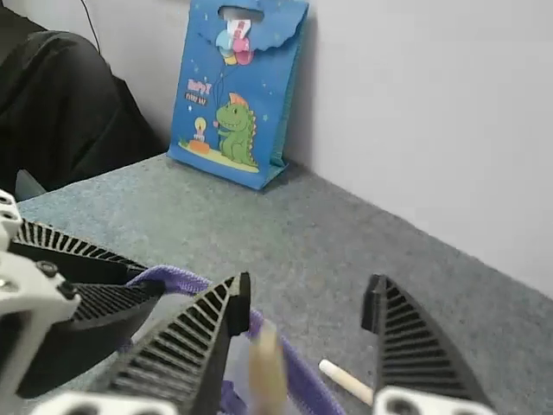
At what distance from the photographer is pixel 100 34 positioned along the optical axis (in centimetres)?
114.9

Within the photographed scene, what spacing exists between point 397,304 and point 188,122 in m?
0.610

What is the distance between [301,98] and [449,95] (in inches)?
9.26

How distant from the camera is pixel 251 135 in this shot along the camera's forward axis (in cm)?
59.7

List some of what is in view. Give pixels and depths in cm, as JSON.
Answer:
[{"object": "blue gift bag", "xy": [238, 87], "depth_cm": 60.9}]

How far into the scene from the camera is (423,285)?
436 millimetres

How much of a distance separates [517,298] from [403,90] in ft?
0.908

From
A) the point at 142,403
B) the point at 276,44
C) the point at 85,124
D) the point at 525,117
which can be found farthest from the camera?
the point at 85,124

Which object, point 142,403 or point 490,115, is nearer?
point 142,403

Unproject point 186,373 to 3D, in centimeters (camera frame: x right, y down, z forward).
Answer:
(-2.2, 3.6, 8.6)

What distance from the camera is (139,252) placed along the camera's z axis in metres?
0.457

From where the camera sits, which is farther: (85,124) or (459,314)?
(85,124)

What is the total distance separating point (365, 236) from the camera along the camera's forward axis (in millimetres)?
502

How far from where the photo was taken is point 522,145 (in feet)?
1.374

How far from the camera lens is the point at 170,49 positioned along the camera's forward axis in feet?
2.924

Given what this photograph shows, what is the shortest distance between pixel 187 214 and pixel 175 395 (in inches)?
17.84

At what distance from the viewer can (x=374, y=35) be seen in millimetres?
497

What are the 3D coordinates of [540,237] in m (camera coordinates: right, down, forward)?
(0.285, 0.033, 0.437)
